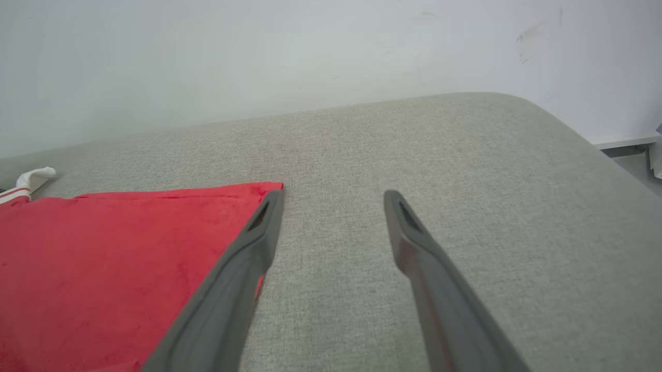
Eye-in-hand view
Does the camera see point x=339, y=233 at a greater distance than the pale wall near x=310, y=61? No.
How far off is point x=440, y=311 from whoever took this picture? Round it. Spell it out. Six centimetres.
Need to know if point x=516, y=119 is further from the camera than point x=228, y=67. No.
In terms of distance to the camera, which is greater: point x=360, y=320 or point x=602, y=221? Point x=602, y=221.
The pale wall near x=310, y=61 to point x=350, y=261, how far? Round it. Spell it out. Forty centimetres.
